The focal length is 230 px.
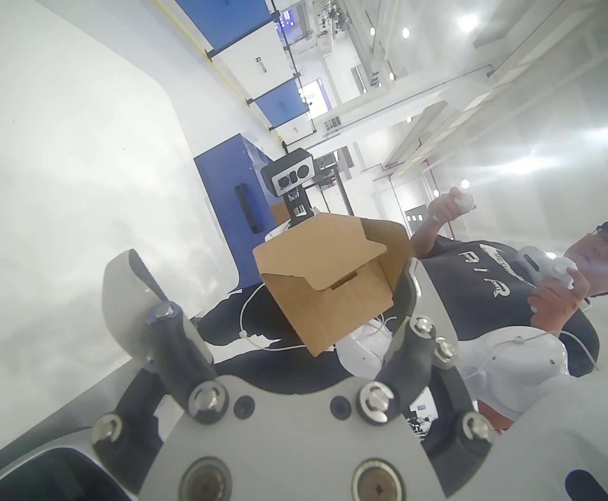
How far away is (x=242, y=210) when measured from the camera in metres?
0.62

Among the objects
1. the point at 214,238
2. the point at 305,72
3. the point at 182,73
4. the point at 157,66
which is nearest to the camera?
the point at 214,238

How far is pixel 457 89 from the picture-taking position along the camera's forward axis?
4886 mm

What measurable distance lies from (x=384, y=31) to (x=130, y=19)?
532.3 cm

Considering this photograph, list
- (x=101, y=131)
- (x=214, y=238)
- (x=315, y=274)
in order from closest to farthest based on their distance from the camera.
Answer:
(x=315, y=274) < (x=101, y=131) < (x=214, y=238)

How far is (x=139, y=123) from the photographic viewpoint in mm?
467

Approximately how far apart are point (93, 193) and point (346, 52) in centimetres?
745.7

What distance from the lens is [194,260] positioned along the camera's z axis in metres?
0.49

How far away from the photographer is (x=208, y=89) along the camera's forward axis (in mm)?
2831

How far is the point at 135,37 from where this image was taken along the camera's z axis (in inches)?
66.90

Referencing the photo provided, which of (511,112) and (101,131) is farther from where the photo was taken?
(511,112)

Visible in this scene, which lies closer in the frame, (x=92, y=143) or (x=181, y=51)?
(x=92, y=143)

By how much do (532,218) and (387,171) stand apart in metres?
3.83

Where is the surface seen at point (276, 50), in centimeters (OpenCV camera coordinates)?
(-31.1, -321.0, 348.7)

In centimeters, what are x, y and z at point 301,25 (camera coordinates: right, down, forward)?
(13.5, -529.3, 503.4)

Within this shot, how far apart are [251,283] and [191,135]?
202.3cm

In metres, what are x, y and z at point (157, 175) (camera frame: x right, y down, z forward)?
(-0.292, -0.159, 0.472)

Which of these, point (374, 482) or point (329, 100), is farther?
point (329, 100)

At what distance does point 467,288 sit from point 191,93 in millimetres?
2963

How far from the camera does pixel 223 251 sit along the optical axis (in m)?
0.61

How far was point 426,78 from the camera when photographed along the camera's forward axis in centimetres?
499.1

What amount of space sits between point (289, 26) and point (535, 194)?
665.5 centimetres

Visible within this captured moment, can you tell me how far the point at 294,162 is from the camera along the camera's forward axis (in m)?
0.29
